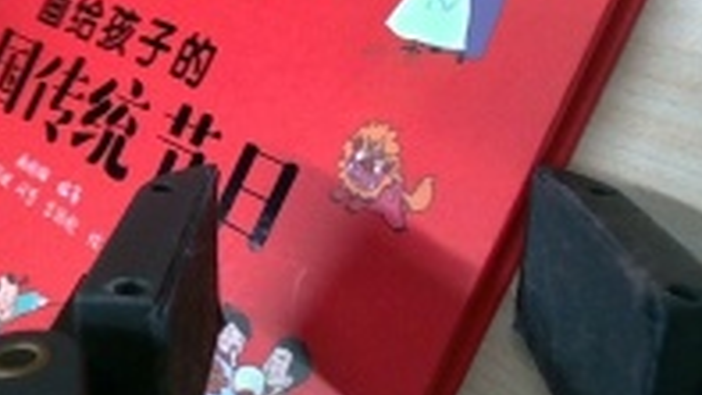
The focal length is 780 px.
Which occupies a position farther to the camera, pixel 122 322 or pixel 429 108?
pixel 429 108

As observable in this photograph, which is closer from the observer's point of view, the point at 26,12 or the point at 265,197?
the point at 265,197

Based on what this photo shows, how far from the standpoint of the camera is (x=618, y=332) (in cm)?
7.2

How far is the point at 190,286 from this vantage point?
79 millimetres

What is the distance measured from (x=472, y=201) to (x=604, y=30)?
3.2 centimetres

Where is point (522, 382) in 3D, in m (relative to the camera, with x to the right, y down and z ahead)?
(0.023, 0.025, 0.109)

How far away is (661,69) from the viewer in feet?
0.363

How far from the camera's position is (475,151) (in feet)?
0.355

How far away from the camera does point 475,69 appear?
0.111 meters

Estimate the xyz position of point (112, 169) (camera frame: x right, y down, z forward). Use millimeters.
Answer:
(-44, -5, 140)

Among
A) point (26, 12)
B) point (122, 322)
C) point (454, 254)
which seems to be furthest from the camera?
point (26, 12)

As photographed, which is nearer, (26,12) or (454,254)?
(454,254)

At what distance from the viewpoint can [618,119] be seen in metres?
0.112

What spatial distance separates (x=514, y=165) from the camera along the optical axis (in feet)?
0.346

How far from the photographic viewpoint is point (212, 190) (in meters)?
0.093

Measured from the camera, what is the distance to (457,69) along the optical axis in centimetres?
11.2

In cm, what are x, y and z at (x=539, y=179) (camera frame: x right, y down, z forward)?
(2.1, -0.2, 8.8)

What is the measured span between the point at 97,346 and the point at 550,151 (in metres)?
0.068

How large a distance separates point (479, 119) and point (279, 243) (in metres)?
0.035

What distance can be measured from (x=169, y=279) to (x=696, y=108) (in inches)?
2.98

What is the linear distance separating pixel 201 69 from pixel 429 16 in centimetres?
4.3

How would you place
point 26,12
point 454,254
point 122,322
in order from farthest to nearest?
point 26,12 > point 454,254 > point 122,322

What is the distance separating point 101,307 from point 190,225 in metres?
0.018
